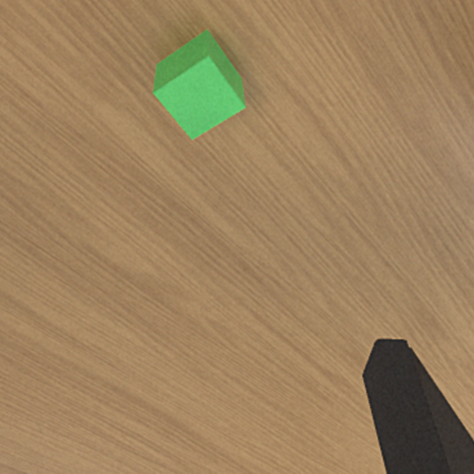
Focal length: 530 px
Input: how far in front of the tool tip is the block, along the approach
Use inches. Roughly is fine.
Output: 5
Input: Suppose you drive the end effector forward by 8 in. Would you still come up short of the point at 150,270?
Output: no
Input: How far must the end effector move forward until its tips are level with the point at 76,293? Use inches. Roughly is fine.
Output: 6
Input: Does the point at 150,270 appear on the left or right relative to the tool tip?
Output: left
